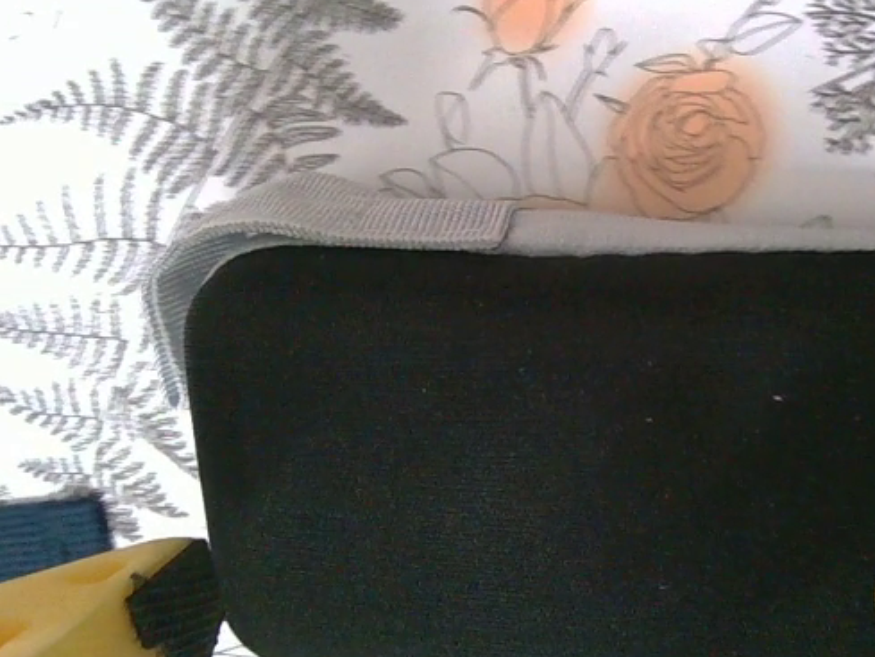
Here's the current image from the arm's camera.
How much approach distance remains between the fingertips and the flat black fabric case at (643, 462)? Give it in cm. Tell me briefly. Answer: Close to 1.6 cm.
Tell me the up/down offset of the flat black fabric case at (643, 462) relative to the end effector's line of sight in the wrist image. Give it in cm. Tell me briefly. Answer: Should be 0.5 cm up.
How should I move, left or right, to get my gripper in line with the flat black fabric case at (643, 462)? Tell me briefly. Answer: From what I can see, right.
